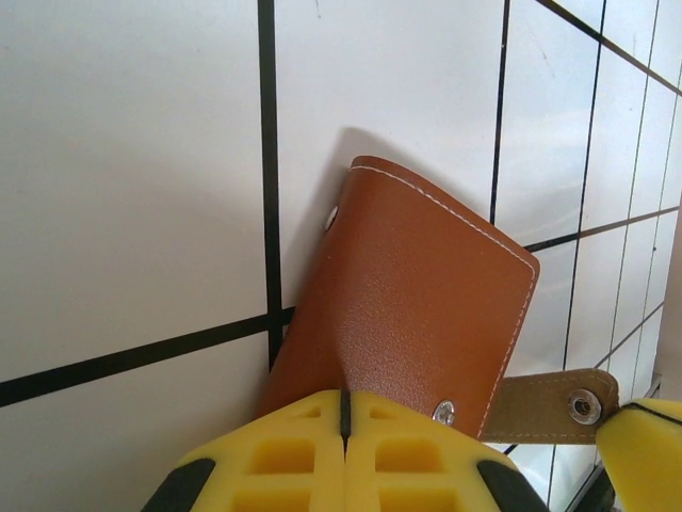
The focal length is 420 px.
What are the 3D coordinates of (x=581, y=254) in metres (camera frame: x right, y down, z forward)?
(0.137, -0.002, 0.237)

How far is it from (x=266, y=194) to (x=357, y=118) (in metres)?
0.03

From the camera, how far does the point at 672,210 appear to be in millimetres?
402

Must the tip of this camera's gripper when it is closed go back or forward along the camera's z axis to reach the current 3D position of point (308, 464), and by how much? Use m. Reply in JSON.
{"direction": "back", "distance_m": 0.024}

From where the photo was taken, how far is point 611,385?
120 millimetres

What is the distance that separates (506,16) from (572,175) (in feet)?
0.32

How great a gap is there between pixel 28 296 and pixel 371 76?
8.7 cm

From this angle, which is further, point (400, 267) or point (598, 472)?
point (598, 472)

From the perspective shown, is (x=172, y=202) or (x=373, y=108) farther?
(x=373, y=108)

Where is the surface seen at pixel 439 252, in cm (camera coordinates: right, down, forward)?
(2.5, -0.2, 10.7)

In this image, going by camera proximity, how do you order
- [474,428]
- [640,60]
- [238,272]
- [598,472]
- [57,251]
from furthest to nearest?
[598,472] → [640,60] → [474,428] → [238,272] → [57,251]

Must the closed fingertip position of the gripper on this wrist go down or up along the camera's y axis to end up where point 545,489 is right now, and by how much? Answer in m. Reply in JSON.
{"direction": "down", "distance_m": 0.107}

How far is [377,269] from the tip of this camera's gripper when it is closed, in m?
0.03

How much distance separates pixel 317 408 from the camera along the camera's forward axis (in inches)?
3.22

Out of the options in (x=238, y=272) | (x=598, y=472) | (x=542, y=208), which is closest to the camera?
(x=238, y=272)

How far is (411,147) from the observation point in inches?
4.78

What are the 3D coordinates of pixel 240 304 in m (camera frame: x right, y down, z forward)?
(-0.021, 0.010, 0.090)

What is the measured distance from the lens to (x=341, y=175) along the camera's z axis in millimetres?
105

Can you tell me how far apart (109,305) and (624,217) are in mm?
324

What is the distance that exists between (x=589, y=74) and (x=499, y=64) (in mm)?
93

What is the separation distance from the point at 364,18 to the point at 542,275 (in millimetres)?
152

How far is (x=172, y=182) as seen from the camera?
3.02 inches

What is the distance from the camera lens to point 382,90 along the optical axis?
0.360ft

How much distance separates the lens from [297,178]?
96mm

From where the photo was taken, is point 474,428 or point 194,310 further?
point 474,428

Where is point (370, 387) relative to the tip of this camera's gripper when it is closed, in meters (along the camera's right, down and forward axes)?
(0.006, -0.004, 0.006)

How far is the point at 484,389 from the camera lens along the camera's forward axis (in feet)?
0.40
